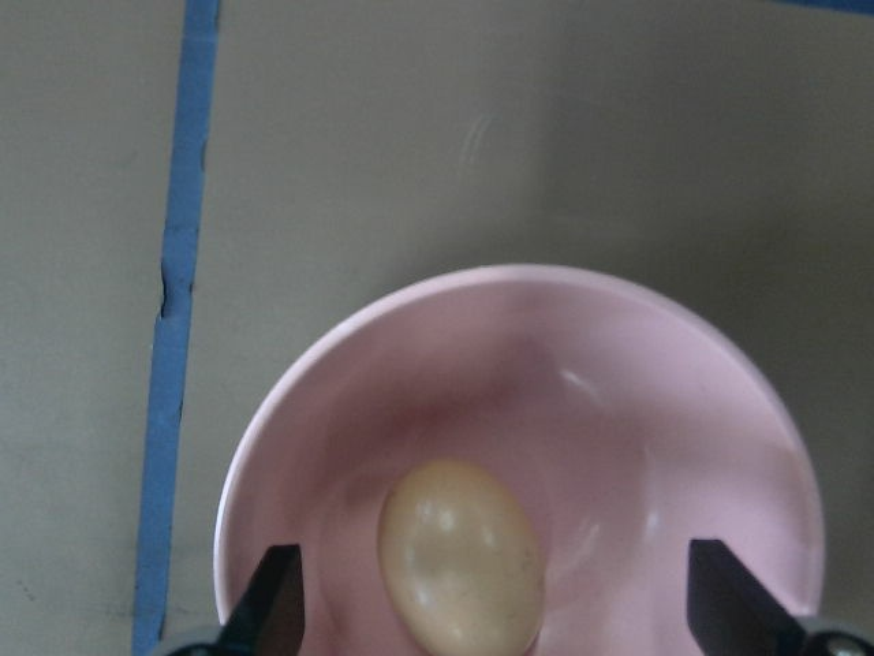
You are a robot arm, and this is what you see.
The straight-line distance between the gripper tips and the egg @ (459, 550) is 0.9 centimeters.
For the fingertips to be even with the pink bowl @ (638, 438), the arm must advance 2.4 centimeters.
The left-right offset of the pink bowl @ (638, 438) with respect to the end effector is 4.4 centimeters right.
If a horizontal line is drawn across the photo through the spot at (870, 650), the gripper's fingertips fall above it.
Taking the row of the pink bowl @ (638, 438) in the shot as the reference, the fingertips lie below it.
